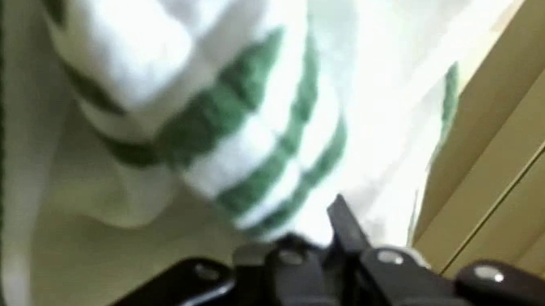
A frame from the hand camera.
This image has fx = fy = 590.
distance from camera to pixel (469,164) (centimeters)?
68.0 cm
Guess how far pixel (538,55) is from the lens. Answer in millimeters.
622 mm
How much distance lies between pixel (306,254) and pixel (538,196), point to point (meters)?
0.554 m
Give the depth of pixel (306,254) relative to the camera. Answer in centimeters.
13.2 cm
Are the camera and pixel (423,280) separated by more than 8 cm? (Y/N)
Y
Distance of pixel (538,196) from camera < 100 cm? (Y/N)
Y
